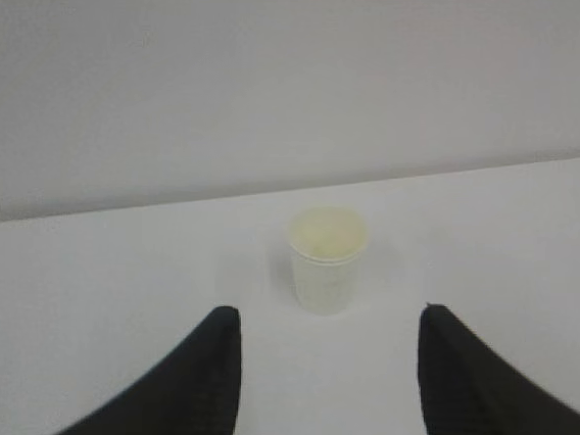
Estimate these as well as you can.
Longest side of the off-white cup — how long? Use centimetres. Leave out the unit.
10.0
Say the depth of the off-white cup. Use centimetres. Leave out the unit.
47.5
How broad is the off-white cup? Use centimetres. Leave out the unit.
5.6
